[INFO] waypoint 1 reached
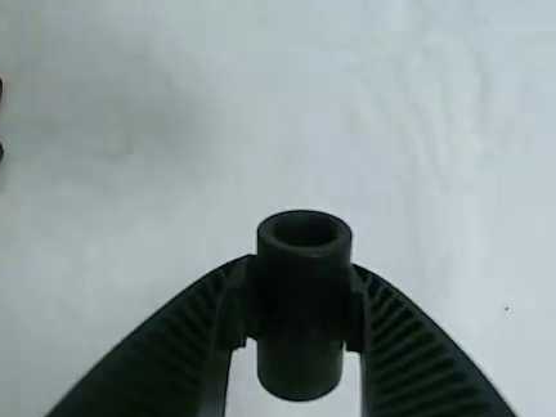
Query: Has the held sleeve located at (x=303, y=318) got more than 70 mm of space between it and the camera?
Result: yes
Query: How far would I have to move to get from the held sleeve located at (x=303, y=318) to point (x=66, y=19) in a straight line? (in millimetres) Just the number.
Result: 135
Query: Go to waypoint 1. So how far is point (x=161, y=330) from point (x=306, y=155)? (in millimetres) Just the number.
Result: 103
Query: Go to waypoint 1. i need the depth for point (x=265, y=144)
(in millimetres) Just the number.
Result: 198
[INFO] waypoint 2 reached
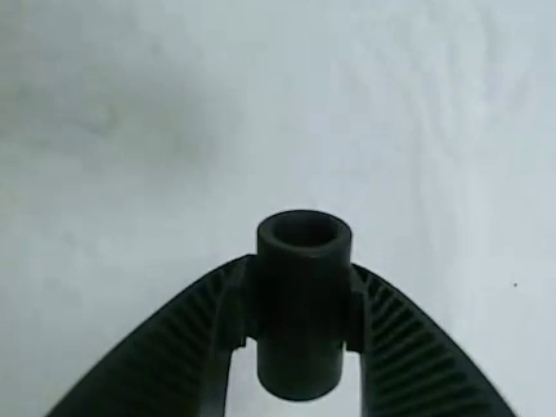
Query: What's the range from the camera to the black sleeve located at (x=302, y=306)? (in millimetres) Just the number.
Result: 119
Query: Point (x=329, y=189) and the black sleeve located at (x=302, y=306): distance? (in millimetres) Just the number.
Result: 76
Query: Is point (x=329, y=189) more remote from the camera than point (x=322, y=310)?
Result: yes
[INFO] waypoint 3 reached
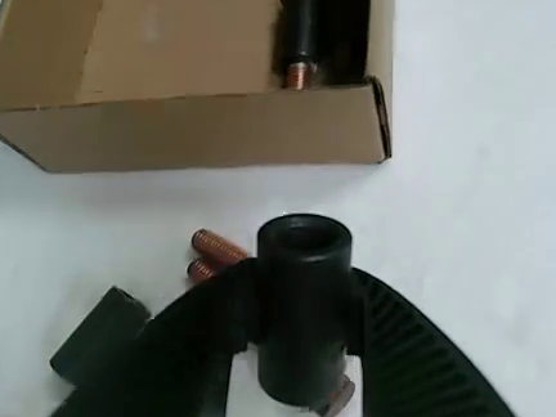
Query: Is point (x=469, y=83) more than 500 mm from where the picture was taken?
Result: no
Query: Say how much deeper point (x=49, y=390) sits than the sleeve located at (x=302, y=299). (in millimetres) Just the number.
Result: 104
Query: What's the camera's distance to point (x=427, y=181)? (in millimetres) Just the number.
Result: 217
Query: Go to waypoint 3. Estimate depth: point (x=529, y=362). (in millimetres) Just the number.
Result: 182
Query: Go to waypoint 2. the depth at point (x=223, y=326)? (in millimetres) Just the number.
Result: 112
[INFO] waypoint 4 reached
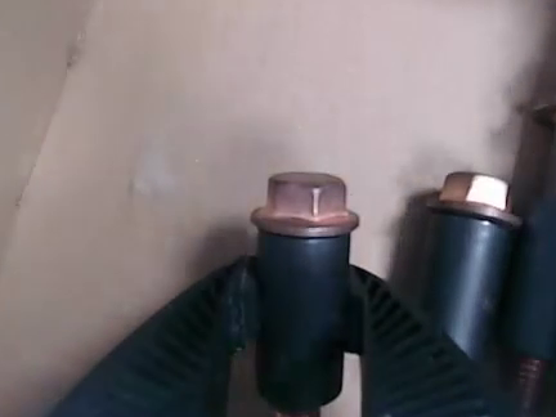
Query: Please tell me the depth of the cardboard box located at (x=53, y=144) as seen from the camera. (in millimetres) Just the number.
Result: 162
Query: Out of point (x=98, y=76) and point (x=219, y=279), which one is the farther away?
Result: point (x=98, y=76)
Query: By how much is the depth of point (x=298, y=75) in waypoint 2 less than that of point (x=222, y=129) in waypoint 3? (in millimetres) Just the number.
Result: 32
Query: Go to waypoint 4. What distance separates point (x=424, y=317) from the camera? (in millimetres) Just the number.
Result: 109
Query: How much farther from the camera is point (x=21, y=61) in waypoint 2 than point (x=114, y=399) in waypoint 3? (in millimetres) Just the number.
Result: 99
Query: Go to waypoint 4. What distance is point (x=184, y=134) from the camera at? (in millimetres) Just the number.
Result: 158
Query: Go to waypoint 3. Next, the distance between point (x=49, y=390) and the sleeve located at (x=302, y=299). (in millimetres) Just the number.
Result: 145
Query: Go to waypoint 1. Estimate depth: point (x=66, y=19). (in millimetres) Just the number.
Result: 195
